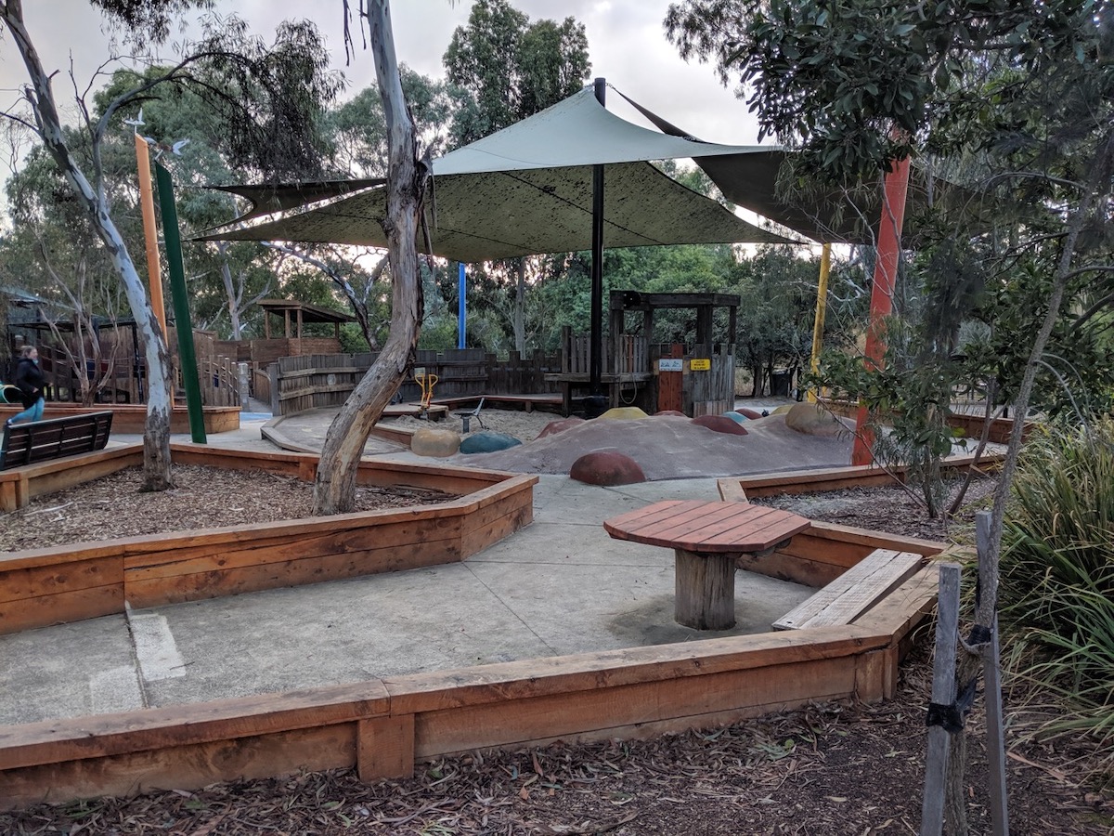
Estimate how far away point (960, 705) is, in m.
1.721
